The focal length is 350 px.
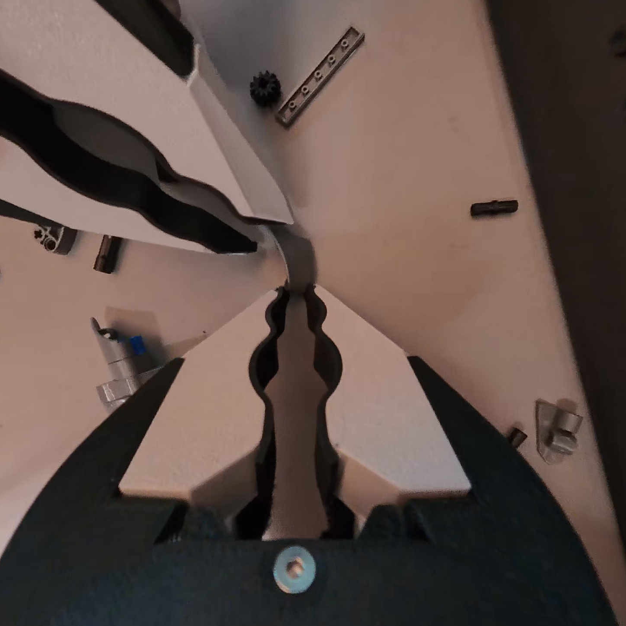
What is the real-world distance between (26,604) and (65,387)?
0.483 feet

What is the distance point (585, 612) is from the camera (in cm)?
4.8

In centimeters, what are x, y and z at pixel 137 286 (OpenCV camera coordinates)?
(-8.5, -1.3, 16.4)

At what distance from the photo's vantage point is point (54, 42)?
0.068 meters

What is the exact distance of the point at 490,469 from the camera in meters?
0.067

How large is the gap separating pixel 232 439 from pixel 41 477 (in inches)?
6.50

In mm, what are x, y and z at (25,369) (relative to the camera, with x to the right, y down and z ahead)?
(-146, 29, 169)

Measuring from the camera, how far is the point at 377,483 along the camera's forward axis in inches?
2.52

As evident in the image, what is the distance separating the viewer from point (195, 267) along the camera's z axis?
0.161 metres

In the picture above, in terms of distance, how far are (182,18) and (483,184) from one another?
15.4 cm

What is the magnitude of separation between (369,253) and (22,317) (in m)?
0.174

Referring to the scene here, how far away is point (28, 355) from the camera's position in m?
0.169

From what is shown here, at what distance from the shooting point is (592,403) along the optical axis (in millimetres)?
138

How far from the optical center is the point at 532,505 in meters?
0.061

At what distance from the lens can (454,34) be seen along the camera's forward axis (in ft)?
0.493

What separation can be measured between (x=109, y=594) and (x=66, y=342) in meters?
0.158

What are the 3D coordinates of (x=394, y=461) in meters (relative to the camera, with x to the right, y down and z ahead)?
(0.016, 0.029, 0.068)
